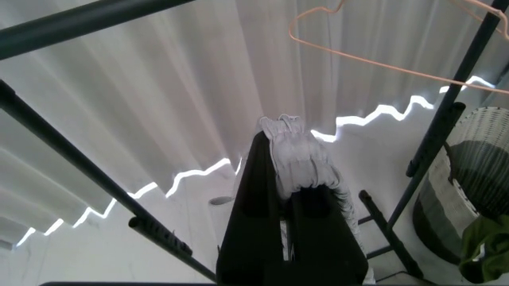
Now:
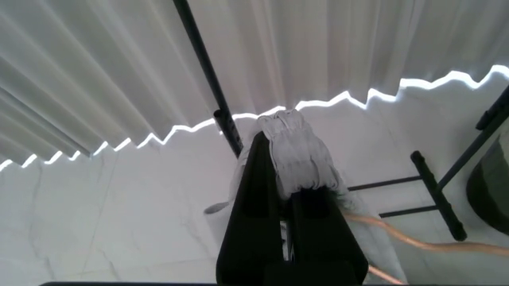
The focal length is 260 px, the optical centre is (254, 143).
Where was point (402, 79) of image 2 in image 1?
[337, 118]
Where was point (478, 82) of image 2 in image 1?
[403, 113]
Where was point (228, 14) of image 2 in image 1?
[151, 84]
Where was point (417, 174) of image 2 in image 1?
[368, 214]
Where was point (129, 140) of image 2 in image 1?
[61, 221]
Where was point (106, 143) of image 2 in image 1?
[32, 230]
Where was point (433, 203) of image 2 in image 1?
[388, 244]
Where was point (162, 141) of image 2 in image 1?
[103, 214]
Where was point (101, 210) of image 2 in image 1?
out of view
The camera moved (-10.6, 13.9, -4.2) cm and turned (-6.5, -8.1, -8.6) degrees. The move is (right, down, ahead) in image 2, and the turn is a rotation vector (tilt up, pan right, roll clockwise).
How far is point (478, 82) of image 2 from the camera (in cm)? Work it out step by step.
Match in image 1: (403, 113)
Lens distortion: small
Corrected for the turn = (403, 113) rotated by (6.5, 8.1, 8.6) degrees = (465, 107)
Shift in y = 107 − 82 = 25 px
Pixels from centre = 107 − 143 = -36 px
Depth = (focal length × move down − pixels from centre × move ahead) ÷ shift = (260 × 13.9 − (-36) × (-4.2)) ÷ 25 = (3614 − 151.2) ÷ 25 = 3462.8 ÷ 25 = 138.5 cm
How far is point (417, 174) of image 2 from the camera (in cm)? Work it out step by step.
Match in image 1: (368, 214)
Lens distortion: small
Corrected for the turn = (368, 214) rotated by (6.5, 8.1, 8.6) degrees = (400, 207)
Shift in y = 207 − 174 = 33 px
Pixels from centre = 207 − 143 = 64 px
Depth = (focal length × move down − pixels from centre × move ahead) ÷ shift = (260 × 13.9 − 64 × (-4.2)) ÷ 33 = (3614 − (-268.8)) ÷ 33 = 3882.8 ÷ 33 = 117.7 cm
